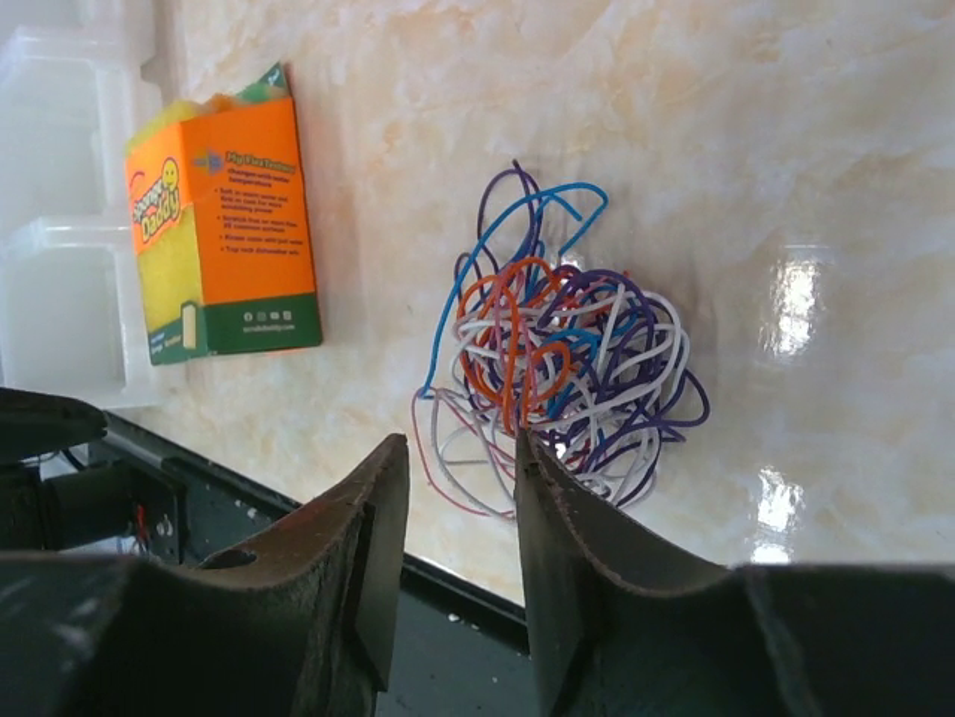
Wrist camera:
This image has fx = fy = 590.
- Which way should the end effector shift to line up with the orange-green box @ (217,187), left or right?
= left
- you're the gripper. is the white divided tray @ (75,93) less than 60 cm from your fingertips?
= yes
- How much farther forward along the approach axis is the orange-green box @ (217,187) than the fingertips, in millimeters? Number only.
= 167
